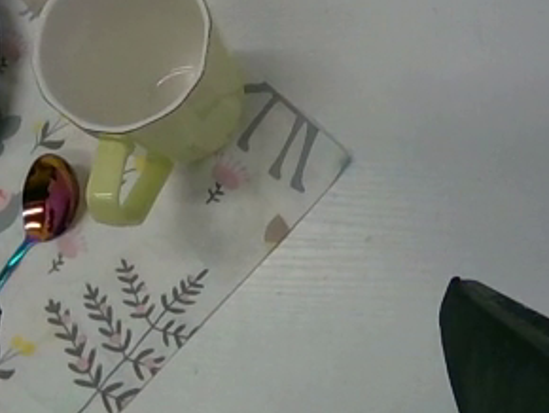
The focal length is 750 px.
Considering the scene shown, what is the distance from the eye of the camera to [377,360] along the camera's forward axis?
38.6 cm

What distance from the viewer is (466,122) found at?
1.303 feet

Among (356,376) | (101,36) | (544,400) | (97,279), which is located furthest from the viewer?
(97,279)

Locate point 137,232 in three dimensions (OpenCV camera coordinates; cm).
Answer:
(-7.8, 1.4, 41.6)

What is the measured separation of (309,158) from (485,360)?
0.286 metres

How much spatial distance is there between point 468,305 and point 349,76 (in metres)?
0.292

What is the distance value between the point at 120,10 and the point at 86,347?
0.187m

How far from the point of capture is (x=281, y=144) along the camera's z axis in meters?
0.411

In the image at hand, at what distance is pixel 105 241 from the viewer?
0.418 metres

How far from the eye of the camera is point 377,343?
0.387 m

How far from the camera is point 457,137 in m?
0.397

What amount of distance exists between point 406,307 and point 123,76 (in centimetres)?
18.4

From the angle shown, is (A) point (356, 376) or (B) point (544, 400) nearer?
(B) point (544, 400)

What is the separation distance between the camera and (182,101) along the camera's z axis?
30.8cm

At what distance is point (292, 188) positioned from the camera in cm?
40.6

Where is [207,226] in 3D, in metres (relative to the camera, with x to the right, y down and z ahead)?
(-0.038, 0.011, 0.411)

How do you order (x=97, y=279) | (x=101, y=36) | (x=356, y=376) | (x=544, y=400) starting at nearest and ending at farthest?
(x=544, y=400), (x=101, y=36), (x=356, y=376), (x=97, y=279)

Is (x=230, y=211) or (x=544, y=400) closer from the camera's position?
(x=544, y=400)

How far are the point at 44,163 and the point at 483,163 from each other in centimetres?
23.5

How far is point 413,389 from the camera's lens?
1.249 feet

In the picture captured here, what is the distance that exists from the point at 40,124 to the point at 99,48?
0.353 feet

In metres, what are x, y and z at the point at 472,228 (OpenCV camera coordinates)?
(0.100, 0.011, 0.388)

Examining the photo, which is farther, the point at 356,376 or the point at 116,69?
the point at 356,376
